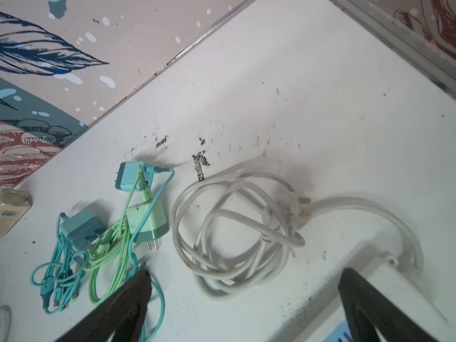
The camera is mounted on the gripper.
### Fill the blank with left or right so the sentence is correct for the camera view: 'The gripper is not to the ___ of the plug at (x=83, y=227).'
left

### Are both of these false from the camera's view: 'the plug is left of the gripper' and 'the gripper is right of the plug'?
no

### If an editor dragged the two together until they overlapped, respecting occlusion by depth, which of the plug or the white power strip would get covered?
the plug

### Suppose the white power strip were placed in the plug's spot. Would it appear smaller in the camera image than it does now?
yes

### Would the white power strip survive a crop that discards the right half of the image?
no

